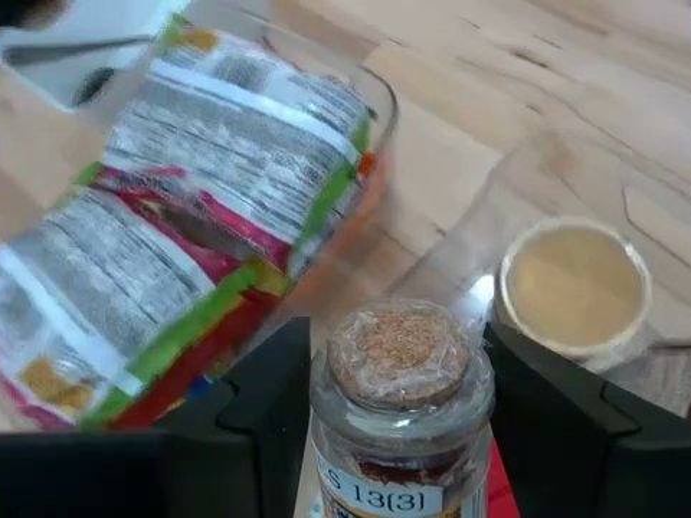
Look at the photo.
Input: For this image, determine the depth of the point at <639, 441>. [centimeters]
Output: 5.6
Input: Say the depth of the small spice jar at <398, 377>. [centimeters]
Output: 8.7
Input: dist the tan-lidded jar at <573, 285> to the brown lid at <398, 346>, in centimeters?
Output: 12.7
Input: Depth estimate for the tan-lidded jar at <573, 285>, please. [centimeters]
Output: 18.8
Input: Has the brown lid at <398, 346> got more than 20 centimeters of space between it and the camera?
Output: No
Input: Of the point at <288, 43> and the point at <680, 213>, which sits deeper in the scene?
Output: point at <288, 43>
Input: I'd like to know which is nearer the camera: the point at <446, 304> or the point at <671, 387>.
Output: point at <671, 387>
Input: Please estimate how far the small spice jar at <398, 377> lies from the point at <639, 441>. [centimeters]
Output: 4.1
